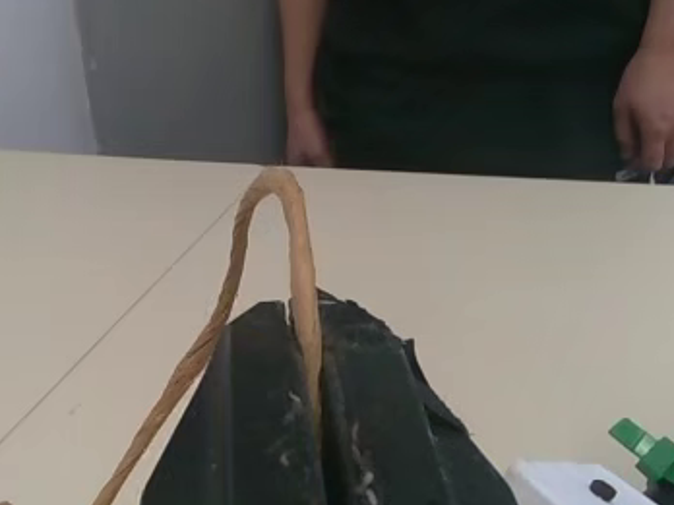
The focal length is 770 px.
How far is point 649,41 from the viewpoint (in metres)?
0.794

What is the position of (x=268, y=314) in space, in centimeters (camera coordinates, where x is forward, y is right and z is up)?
(8.1, -0.8, -0.7)

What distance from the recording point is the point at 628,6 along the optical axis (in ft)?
2.620

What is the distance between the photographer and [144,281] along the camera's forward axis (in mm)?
518

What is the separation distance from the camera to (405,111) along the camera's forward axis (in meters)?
0.881

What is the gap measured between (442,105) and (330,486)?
2.736ft

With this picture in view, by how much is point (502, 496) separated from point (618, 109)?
0.830 meters

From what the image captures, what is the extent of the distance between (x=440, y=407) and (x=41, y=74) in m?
0.999

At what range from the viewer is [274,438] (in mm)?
64

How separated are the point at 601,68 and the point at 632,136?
0.077 metres

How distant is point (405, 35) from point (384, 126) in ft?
0.338

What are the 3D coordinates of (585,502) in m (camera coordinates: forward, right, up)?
(0.179, 0.056, -0.057)

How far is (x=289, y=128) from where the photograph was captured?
94.2 centimetres

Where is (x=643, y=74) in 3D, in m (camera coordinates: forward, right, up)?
(0.794, 0.299, 0.176)

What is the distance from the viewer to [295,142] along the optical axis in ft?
3.089

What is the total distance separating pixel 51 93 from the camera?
982mm

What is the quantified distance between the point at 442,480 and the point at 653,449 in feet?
0.622

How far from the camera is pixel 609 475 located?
0.648 ft
